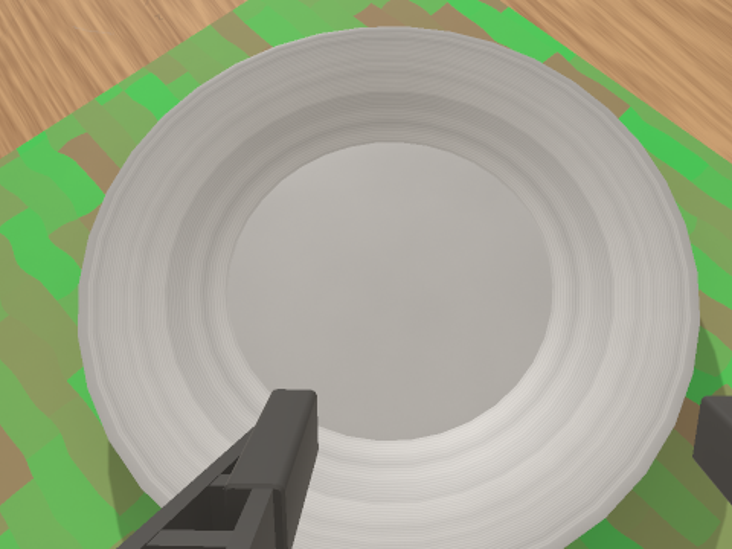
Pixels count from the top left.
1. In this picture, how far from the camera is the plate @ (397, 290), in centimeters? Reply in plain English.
The camera is separated from the plate @ (397, 290) by 23 cm.
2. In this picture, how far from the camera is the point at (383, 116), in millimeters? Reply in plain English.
The point at (383, 116) lies at roughly 258 mm from the camera.
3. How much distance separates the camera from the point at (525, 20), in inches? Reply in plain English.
The z-distance from the camera to the point at (525, 20) is 11 in.
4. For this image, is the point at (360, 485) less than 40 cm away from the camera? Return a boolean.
true
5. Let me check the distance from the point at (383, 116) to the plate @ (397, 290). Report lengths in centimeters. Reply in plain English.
The distance of the point at (383, 116) from the plate @ (397, 290) is about 8 cm.
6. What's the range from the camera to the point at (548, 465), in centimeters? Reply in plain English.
The point at (548, 465) appears at a camera distance of 19 cm.
